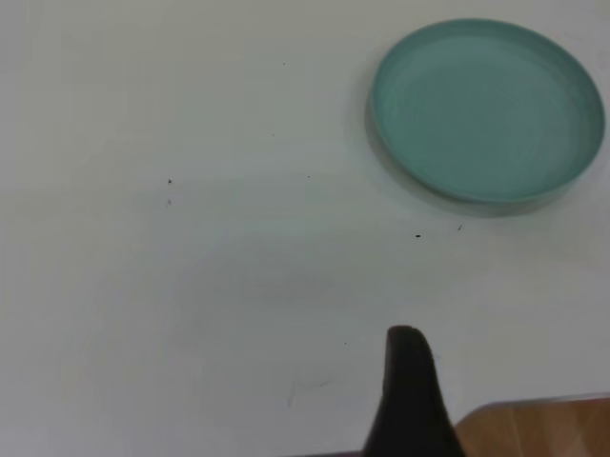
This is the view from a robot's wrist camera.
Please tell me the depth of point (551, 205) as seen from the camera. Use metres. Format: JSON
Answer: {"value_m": 0.482}
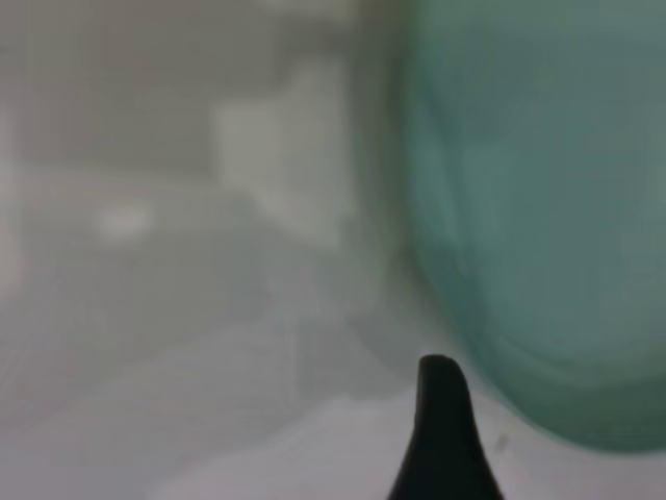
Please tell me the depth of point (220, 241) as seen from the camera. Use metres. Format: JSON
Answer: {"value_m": 0.176}
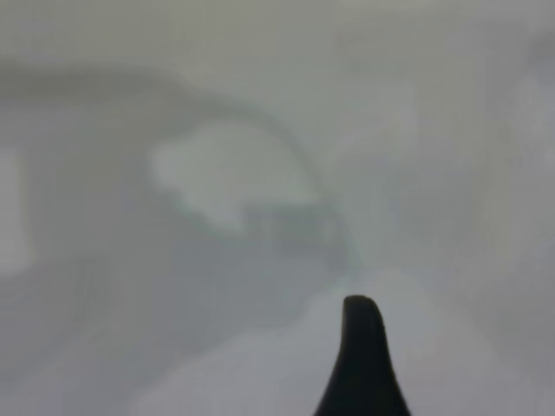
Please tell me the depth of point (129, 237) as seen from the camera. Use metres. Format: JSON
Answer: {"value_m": 0.216}
